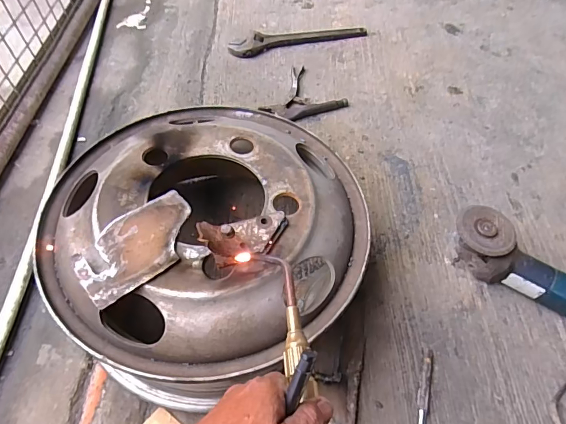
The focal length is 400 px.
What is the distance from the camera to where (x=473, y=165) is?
86.5 cm

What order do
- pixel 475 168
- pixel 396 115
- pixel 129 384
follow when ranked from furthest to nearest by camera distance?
pixel 396 115 → pixel 475 168 → pixel 129 384

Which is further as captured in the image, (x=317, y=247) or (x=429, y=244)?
(x=429, y=244)

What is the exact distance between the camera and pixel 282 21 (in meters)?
1.19

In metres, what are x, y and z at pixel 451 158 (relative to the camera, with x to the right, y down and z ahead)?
(0.366, -0.117, 0.875)

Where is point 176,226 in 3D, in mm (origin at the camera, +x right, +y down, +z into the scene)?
(-129, 17, 486)

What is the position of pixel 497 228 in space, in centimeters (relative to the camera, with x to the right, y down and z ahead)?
(34.7, 2.7, 65.0)

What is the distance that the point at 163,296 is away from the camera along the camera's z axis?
1.450 ft

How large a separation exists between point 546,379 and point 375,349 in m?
0.26

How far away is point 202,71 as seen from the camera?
1023 mm

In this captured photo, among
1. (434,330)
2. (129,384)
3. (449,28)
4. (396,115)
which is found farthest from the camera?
(449,28)

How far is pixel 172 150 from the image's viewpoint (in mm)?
572

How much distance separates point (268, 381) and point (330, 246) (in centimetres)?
23.5

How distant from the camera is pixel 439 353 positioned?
0.63 metres

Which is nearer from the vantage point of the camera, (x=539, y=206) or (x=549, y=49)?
(x=539, y=206)

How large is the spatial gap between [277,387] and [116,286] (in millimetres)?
229

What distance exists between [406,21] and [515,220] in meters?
0.73

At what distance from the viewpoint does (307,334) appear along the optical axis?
462 mm

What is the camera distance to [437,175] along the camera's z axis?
0.84 metres

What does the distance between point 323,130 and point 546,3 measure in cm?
96.1

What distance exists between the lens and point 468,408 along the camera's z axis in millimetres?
586

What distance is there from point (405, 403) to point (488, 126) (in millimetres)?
670

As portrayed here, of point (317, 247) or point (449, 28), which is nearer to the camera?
point (317, 247)
